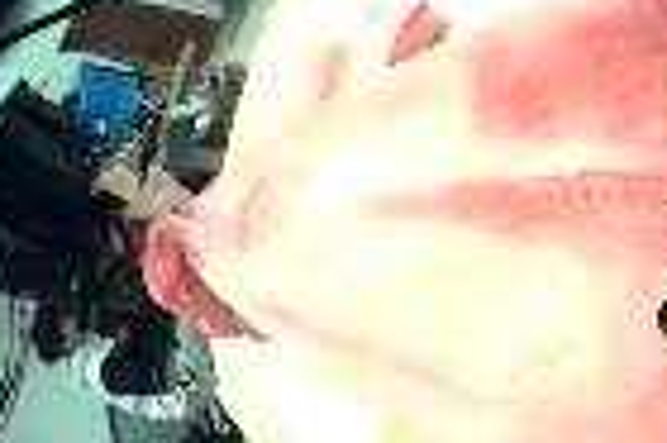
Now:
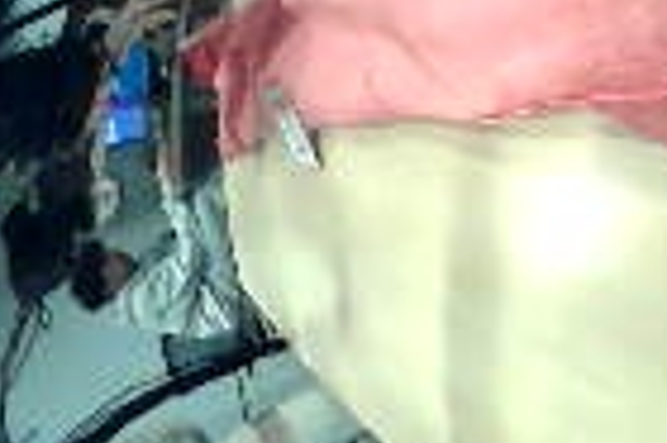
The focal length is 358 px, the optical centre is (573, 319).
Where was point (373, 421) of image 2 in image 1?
out of view
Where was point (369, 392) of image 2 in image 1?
out of view
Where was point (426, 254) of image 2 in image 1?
out of view
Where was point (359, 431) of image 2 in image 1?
out of view
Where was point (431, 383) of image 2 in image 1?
out of view
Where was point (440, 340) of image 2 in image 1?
out of view
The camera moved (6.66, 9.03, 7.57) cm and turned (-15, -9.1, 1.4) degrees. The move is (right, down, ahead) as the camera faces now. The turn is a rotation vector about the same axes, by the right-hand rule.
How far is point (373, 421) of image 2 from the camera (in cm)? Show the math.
In image 1: out of view, so can't triangulate
Estimated depth ≈ 37.5 cm
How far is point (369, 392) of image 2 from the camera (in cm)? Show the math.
In image 1: out of view, so can't triangulate
Estimated depth ≈ 35.1 cm
